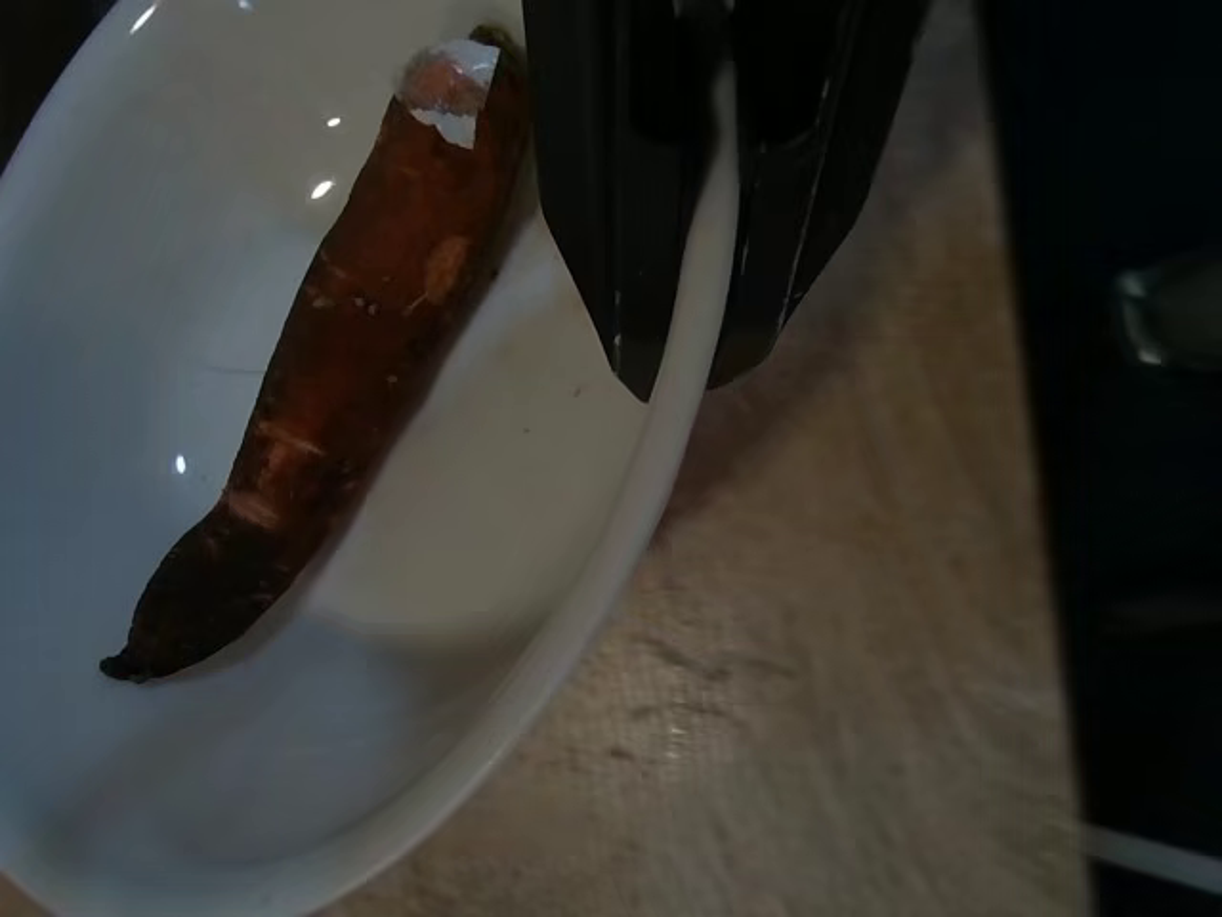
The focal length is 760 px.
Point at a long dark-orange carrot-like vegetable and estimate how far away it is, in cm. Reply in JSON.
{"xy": [396, 272], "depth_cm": 13.0}
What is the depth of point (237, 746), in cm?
12.4
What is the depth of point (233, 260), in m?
0.165
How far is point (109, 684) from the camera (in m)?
0.134
